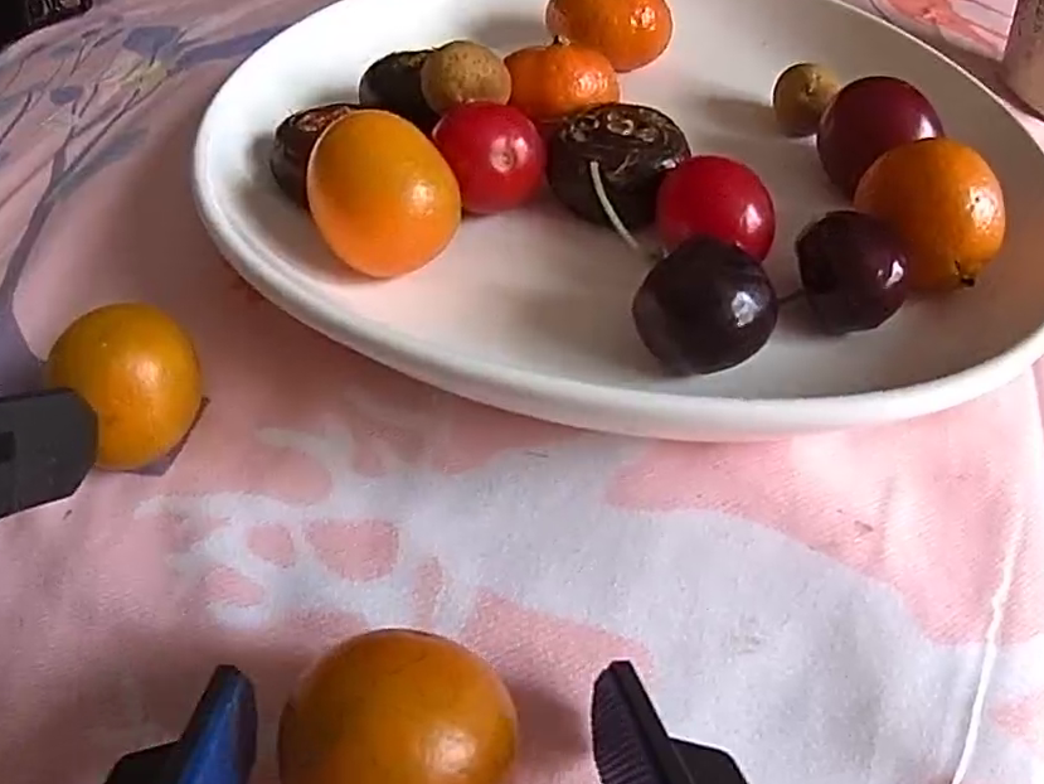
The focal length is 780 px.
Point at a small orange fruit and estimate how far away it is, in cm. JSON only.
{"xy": [401, 729], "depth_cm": 9.9}
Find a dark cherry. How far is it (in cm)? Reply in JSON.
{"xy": [702, 301], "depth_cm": 14.2}
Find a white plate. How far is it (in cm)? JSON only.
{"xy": [519, 319], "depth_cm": 17.4}
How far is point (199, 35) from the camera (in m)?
0.317
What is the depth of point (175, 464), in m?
0.168
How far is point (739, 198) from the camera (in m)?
0.157
